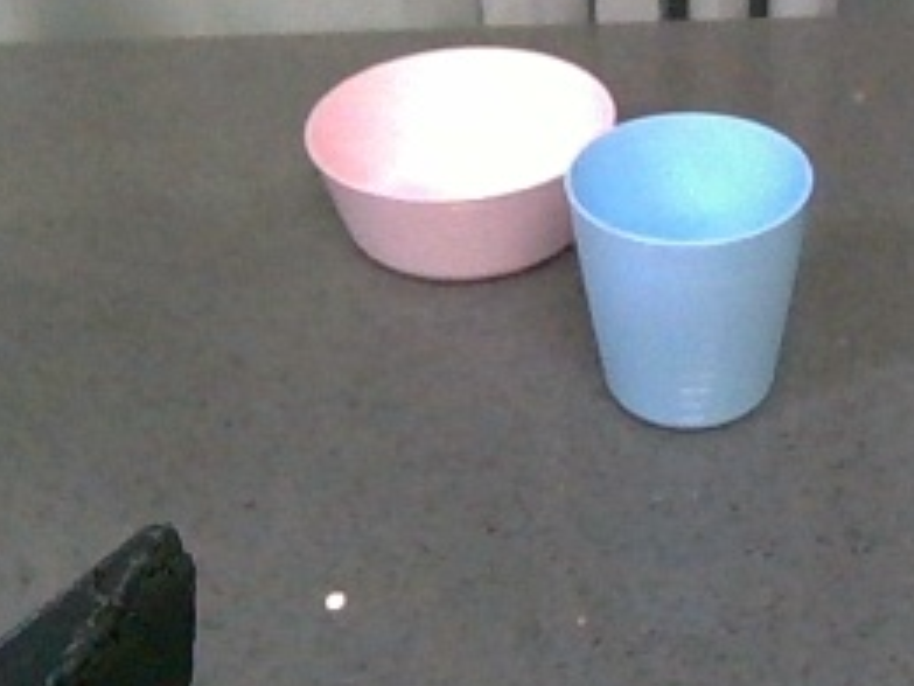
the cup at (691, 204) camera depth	46.9 cm
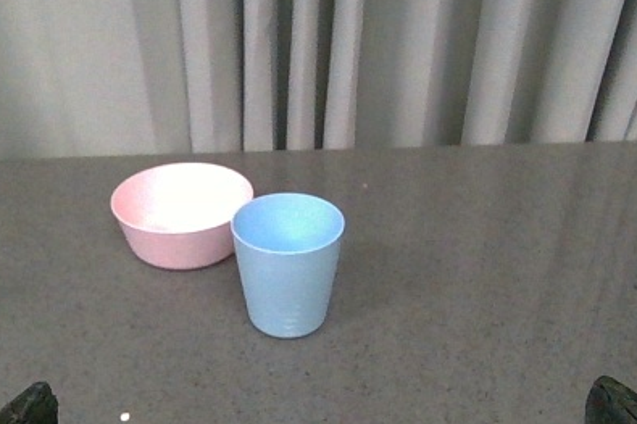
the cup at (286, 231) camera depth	46.9 cm
